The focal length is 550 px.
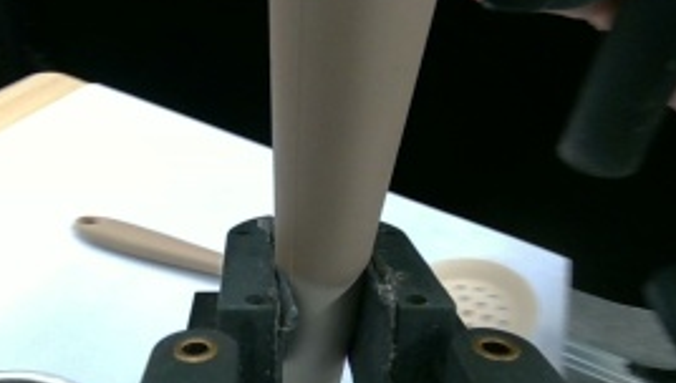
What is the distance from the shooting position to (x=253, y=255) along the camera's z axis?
91mm

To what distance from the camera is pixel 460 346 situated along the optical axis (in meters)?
0.072

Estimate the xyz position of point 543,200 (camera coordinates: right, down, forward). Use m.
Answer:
(0.401, 0.020, 1.144)

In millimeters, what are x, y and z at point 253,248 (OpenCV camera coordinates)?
(-15, 10, 94)

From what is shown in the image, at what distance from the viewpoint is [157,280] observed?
0.379m

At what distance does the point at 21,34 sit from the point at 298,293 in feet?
5.045

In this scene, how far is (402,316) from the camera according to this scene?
0.253 feet

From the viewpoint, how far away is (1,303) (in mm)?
330

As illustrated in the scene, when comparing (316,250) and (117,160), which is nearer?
(316,250)

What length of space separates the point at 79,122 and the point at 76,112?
22 mm

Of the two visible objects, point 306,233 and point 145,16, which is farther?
point 145,16

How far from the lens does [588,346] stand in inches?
48.39

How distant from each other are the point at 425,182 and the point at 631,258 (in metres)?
0.433

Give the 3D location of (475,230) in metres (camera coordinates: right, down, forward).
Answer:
(0.120, 0.036, 0.508)

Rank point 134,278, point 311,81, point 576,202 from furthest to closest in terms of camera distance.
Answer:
point 576,202 > point 134,278 > point 311,81

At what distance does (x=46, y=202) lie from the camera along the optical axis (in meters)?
0.416

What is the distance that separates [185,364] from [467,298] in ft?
1.147

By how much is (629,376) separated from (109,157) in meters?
1.118

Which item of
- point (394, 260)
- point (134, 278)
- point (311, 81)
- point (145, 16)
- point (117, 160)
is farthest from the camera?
point (145, 16)

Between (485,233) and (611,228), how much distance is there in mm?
752

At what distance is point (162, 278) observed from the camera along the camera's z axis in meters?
0.383

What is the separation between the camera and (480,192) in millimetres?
1172

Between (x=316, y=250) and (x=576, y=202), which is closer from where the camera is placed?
(x=316, y=250)
